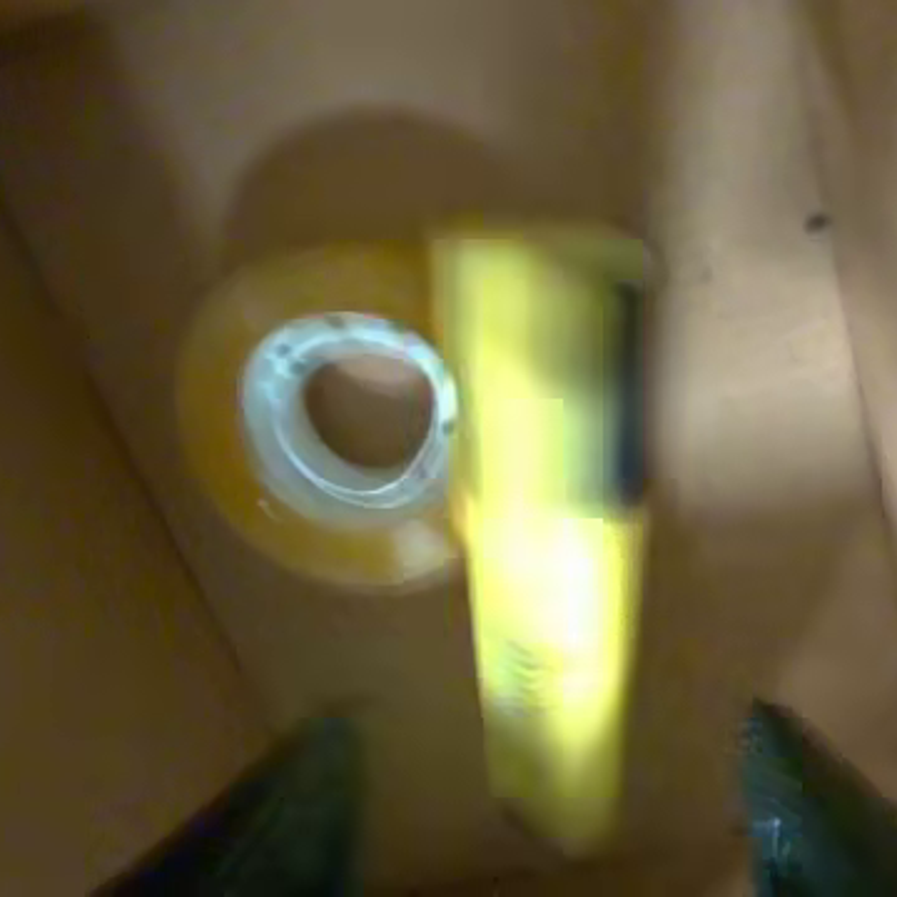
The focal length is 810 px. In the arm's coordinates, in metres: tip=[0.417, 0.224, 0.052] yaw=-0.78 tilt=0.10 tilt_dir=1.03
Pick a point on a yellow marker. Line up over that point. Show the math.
Yellow marker: pixel (539, 287)
Spot straight below the gripper: (561, 589)
Error right in the image ≈ -0.003 m
Error up in the image ≈ 0.047 m
Image right, in the arm's axes = (cos(yaw), sin(yaw)) = (cos(-0.78), sin(-0.78)) = (0.711, -0.703)
Image up, in the arm's axes = (-sin(yaw), cos(yaw)) = (0.703, 0.711)
Move = error right × image right + error up × image up = -0.003 × (0.711, -0.703) + 0.047 × (0.703, 0.711) = (0.031, 0.036) m
New position = tip + move = (0.417, 0.224) + (0.031, 0.036) = (0.448, 0.260) m
Distance to move = √(0.031² + 0.036²) = 0.048 m
Already lined up (within 0.02 m)? 0.048 ≥ 0.02, so no
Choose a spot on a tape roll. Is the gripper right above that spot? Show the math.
Tape roll: pixel (327, 307)
Spot straight below the gripper: (561, 589)
Error right in the image ≈ -0.037 m
Error up in the image ≈ 0.042 m
Image right, in the arm's axes = (cos(yaw), sin(yaw)) = (cos(-0.78), sin(-0.78)) = (0.711, -0.703)
Image up, in the arm's axes = (-sin(yaw), cos(yaw)) = (0.703, 0.711)
Move = error right × image right + error up × image up = -0.037 × (0.711, -0.703) + 0.042 × (0.703, 0.711) = (0.003, 0.056) m
New position = tip + move = (0.417, 0.224) + (0.003, 0.056) = (0.420, 0.280) m
Distance to move = √(0.003² + 0.056²) = 0.056 m
Lined up (within 0.02 m)? 0.056 ≥ 0.02, so no
